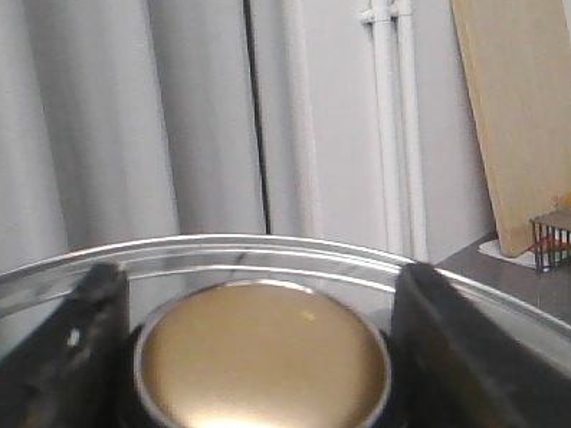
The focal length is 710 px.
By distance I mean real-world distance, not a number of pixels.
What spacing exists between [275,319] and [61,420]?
0.03m

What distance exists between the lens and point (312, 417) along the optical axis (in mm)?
71

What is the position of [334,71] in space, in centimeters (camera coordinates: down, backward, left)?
(-16.6, -81.5, -5.7)

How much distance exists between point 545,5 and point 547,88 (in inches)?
5.03

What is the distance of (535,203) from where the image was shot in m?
1.06

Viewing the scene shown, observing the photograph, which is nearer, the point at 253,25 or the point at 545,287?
the point at 253,25

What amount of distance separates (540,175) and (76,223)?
707 millimetres

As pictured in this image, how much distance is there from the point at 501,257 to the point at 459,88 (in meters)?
0.24

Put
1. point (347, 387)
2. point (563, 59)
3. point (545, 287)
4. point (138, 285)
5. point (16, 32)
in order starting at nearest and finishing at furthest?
point (347, 387) < point (138, 285) < point (16, 32) < point (545, 287) < point (563, 59)

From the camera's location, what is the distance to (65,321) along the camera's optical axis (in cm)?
8.9

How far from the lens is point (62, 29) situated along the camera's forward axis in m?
0.61

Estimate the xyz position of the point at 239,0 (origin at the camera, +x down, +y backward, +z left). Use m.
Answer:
(-0.221, -0.717, 0.047)

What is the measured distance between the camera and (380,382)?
0.260 feet

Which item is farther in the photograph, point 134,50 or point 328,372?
point 134,50

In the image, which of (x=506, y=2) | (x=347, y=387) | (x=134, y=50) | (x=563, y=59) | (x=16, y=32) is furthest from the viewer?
(x=563, y=59)

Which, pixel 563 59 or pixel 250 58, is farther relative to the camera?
pixel 563 59

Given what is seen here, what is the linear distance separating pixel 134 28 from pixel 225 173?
18.7 cm

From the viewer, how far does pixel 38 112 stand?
57.5 centimetres

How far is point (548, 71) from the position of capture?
1.09 meters

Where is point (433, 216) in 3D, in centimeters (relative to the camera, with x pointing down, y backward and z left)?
(0.2, -97.5, -20.1)

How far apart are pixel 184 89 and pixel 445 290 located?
637mm

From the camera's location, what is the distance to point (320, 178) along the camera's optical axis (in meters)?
0.82

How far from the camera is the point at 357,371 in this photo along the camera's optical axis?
0.09 m
